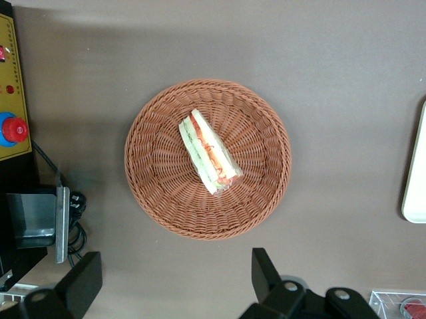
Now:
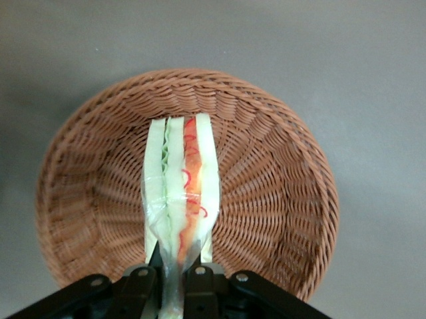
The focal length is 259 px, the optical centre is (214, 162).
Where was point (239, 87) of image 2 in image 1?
[207, 82]
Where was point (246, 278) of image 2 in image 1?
on the gripper
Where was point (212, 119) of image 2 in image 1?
[201, 104]
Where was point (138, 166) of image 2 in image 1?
[171, 144]
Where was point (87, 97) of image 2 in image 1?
[130, 117]
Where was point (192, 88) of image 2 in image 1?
[184, 92]
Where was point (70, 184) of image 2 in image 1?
[140, 166]
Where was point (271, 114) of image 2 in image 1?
[228, 90]
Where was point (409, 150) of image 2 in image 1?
[322, 77]
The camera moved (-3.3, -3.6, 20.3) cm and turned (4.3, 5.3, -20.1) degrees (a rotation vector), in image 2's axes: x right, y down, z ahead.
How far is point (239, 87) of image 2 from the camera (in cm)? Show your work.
In image 1: (207, 82)
Lens distortion: small
Without the rotation = (207, 82) rotated by (-4.3, -5.3, 20.1) degrees = (208, 101)
Parallax in x = 208 - 239 = -31 px
Pixels from centre = 208 - 214 = -6 px
Depth = (focal length × move right - pixels from centre × move ahead) / parallax = (259 × (-3.3) - (-6) × 20.3) / (-31) = (-854.7 - (-121.8)) / (-31) = -732.9 / (-31) = 23.6 cm
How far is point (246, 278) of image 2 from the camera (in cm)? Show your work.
In image 1: it moves with the camera, so can't triangulate
Depth ≈ 10.7 cm
